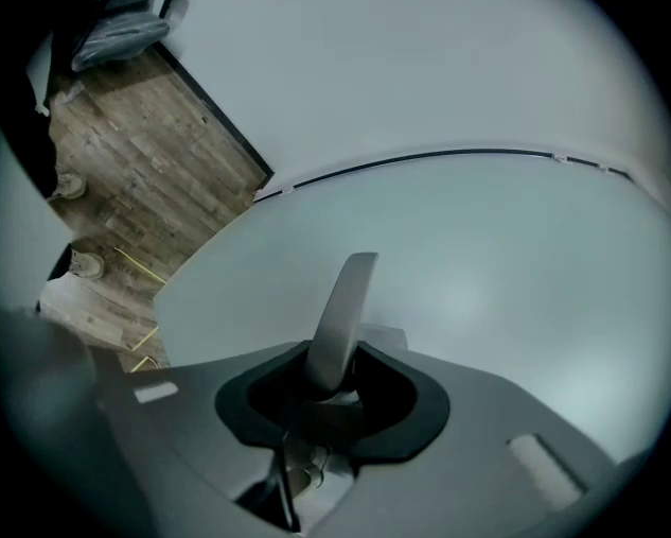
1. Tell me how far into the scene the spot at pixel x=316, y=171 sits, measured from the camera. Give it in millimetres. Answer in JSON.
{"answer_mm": 776}
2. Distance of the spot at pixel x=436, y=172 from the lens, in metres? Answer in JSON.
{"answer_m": 0.470}
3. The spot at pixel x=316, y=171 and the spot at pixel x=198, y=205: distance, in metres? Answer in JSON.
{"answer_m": 0.708}
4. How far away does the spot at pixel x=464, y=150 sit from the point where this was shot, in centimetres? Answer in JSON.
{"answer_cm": 41.3}
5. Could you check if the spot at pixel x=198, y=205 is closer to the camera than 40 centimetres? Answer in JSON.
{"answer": false}
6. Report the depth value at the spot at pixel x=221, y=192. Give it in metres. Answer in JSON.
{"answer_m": 0.822}
